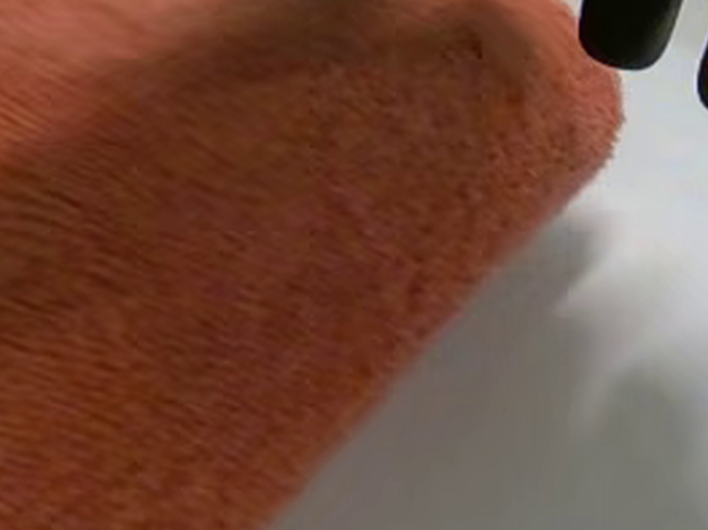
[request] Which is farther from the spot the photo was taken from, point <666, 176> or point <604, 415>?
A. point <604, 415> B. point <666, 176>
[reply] B.
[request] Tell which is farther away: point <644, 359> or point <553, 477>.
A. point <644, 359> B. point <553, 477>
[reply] A.
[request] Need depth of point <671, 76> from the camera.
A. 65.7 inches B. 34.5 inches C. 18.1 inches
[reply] C.
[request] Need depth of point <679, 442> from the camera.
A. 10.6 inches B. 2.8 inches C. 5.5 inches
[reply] A.
